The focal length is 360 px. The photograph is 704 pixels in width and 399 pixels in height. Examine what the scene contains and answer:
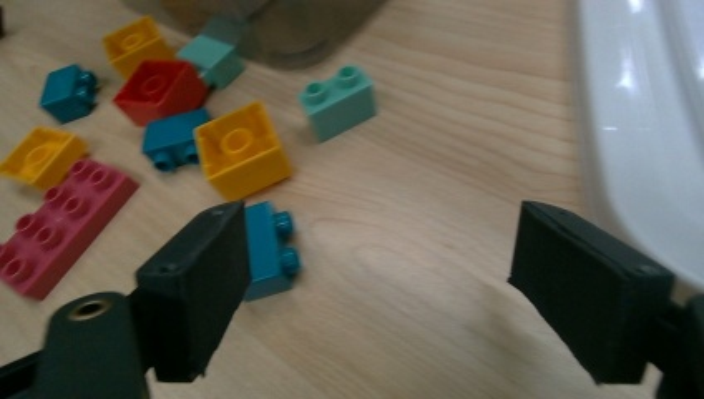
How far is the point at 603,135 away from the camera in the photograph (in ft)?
0.44

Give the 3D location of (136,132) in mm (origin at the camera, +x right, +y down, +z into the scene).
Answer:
(-119, -37, 199)

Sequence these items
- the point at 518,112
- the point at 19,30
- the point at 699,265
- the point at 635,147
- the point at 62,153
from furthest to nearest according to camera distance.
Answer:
the point at 19,30 > the point at 62,153 > the point at 518,112 > the point at 635,147 > the point at 699,265

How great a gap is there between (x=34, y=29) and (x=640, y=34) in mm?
410

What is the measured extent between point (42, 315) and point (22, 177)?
0.244ft

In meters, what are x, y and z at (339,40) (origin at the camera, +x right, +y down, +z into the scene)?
(-0.006, -0.086, 0.196)

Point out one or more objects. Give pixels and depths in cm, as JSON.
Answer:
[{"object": "dark teal brick", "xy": [269, 250], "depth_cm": 12.8}, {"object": "yellow brick", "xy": [241, 150], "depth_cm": 14.5}]

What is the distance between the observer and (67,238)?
15.6cm

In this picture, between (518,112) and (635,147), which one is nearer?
(635,147)

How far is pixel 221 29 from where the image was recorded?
19.2cm

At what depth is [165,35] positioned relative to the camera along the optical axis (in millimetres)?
244

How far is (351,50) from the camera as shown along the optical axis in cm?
20.0

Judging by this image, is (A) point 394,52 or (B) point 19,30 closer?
(A) point 394,52

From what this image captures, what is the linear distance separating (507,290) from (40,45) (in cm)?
35.7

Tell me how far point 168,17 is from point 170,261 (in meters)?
0.23

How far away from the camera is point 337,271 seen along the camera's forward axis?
13.5 centimetres

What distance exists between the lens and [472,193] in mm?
141

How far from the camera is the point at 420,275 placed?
0.13 metres
